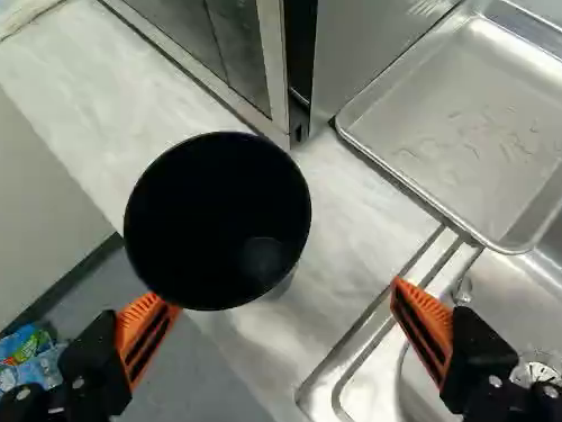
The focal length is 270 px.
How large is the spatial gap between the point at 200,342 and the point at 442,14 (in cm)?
105.0

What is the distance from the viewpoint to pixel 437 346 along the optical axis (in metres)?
0.12

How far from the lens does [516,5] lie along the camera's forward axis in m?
0.34

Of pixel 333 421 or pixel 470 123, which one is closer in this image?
pixel 333 421

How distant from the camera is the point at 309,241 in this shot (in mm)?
271

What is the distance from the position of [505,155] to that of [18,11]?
670mm

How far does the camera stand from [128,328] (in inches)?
4.89

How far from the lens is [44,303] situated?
1.05 m

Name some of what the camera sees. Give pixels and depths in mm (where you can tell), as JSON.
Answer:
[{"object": "tray", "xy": [476, 133], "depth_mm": 305}, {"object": "cup", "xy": [216, 213]}]

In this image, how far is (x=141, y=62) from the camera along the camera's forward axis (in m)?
0.36

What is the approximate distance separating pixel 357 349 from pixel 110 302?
3.795 feet

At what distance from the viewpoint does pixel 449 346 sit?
4.42 inches

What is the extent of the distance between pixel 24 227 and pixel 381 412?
1.03 m

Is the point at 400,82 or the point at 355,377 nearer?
the point at 355,377

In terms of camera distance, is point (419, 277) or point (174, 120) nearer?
point (419, 277)

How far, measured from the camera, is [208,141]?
0.439 feet

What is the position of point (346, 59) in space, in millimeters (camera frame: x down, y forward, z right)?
(-130, 232, 57)

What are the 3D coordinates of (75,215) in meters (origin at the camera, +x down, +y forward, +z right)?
(0.016, 0.879, -0.682)
